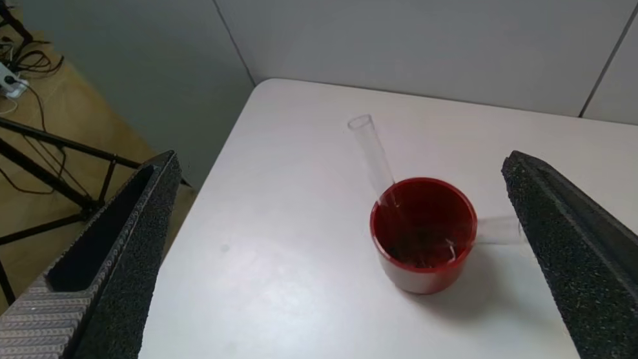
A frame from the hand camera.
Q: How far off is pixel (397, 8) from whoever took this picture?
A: 407 mm
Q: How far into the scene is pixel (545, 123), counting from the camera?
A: 459 mm
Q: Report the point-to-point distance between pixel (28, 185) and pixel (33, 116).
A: 419 mm
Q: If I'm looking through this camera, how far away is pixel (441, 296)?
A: 391 mm
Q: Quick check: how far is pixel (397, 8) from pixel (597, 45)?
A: 180 mm
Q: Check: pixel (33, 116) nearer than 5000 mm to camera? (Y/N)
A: Y
